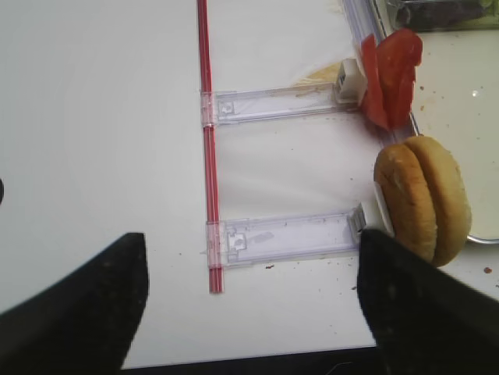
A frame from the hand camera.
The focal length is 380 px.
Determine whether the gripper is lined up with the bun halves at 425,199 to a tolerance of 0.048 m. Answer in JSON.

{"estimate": false}

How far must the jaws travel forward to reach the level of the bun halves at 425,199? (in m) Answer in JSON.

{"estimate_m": 0.107}

